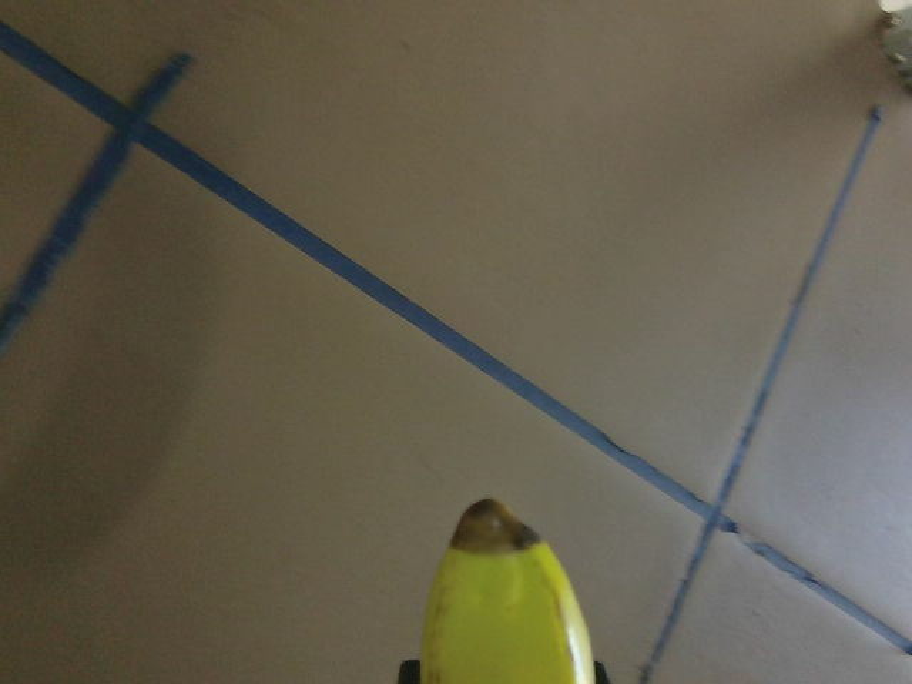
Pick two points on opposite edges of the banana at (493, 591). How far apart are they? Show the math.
True span: about 2.8 cm
Endpoints: (432, 591), (572, 591)
Apparent span = 572 - 432 = 140 px
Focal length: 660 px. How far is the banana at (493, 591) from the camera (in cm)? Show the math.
Distance = focal length * true span / apparent span = 660 * 2.8 / 140 = 13.2 cm
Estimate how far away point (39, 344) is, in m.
0.270
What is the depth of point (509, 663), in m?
0.121
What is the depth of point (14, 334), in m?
0.266
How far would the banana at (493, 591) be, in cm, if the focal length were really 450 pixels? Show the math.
Distance = focal length * true span / apparent span = 450 * 2.8 / 140 = 9.0 cm
